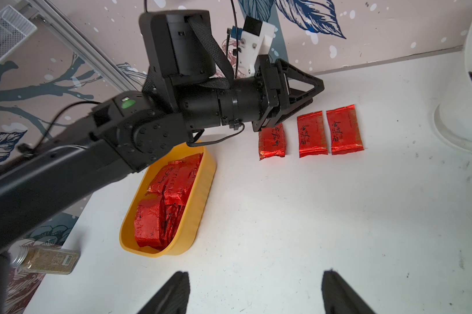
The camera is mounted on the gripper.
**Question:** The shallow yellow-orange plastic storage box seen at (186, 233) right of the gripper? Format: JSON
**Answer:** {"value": false}

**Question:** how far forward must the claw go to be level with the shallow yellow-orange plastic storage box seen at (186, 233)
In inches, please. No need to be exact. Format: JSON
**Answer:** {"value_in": 9}

